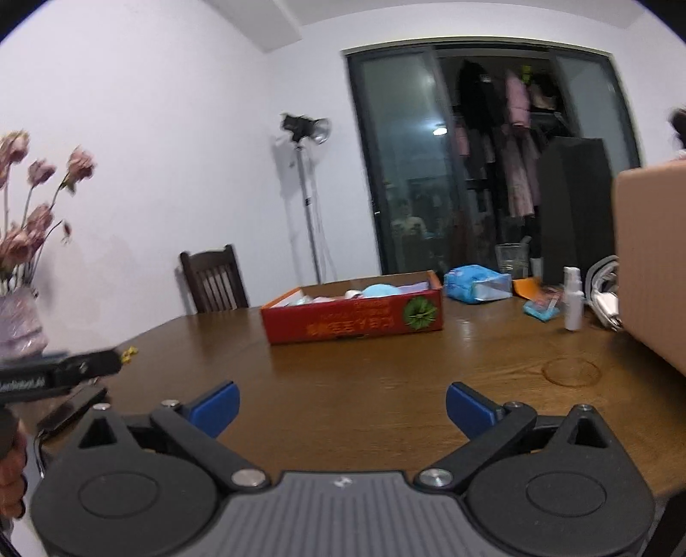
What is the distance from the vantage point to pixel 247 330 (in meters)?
0.722

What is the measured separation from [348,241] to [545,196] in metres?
1.602

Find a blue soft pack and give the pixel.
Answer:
[476, 283]

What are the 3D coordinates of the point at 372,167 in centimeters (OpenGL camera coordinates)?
(19.4, 97.3, -204.0)

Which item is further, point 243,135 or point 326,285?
point 243,135

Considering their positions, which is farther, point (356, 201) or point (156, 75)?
point (356, 201)

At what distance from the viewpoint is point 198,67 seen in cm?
113.6

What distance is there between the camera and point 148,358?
1.990 feet

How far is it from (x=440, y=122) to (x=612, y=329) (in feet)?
6.750

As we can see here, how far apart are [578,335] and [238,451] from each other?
0.465m

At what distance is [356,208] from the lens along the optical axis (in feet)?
6.806

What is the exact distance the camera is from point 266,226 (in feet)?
6.167

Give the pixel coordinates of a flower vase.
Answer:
[22,317]

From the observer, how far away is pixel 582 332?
1.242 feet

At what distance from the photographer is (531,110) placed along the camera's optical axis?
7.470 feet

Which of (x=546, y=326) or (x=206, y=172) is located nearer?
(x=546, y=326)

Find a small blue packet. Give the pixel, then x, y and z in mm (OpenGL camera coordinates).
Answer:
[539, 313], at (333, -7, -473)

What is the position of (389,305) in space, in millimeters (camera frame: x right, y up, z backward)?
(73, 7, -510)

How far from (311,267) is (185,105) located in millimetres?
1397

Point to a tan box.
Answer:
[652,262]

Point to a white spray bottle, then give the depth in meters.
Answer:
(573, 304), 0.387 meters

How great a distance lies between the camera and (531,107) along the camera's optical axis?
2.217 metres
